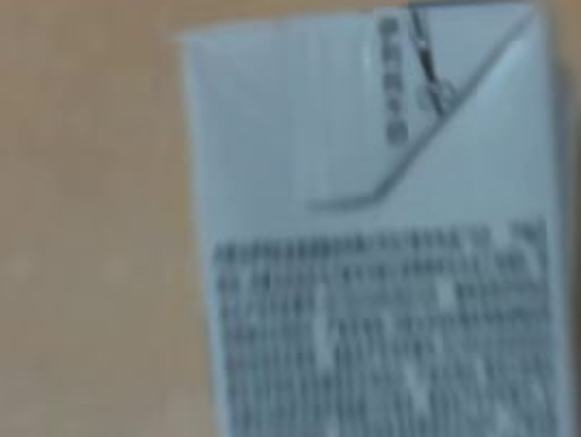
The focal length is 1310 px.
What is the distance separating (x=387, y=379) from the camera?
148 millimetres

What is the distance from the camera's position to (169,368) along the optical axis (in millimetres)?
213

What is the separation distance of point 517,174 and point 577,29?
2.73 inches

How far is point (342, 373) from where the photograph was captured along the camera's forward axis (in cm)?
14.8

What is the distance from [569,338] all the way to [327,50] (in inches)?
1.66

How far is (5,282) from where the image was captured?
213 mm

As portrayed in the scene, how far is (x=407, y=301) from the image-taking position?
147 millimetres

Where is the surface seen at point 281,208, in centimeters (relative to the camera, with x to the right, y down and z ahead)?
(-0.1, -0.1, 14.6)

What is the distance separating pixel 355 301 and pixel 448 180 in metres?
0.017

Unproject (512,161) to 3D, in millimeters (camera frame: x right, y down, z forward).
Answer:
(25, -6, 144)

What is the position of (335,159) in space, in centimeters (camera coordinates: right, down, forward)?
(0.5, -0.7, 14.5)

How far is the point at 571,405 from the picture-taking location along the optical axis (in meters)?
0.147

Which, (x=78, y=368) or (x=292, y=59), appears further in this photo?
(x=78, y=368)

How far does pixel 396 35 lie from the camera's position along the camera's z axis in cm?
14.4

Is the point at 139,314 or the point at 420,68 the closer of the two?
the point at 420,68

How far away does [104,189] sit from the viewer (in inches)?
8.33

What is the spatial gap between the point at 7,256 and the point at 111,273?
16 millimetres

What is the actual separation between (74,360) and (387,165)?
0.086 meters

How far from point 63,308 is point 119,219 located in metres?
0.017

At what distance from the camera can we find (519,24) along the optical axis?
14.3 cm
